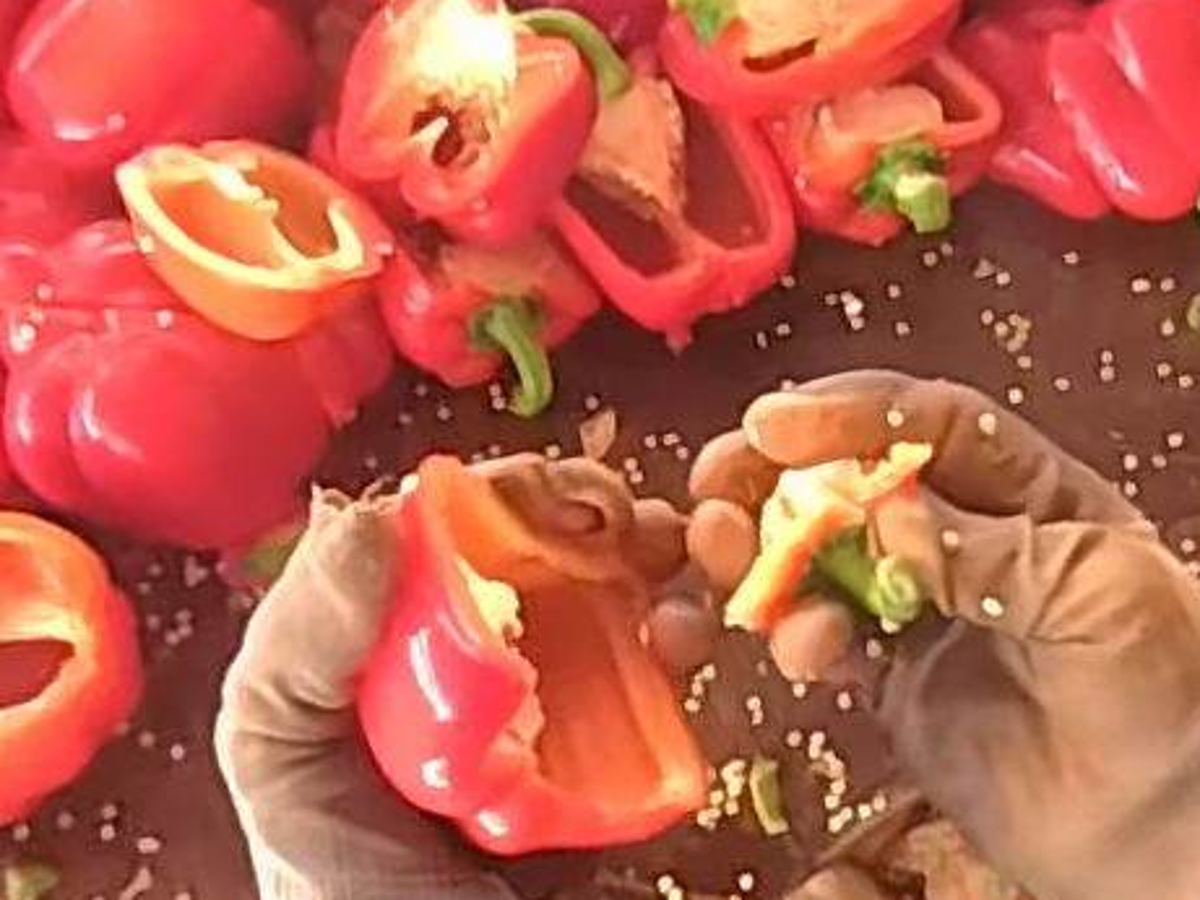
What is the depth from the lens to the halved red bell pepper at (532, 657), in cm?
33.3
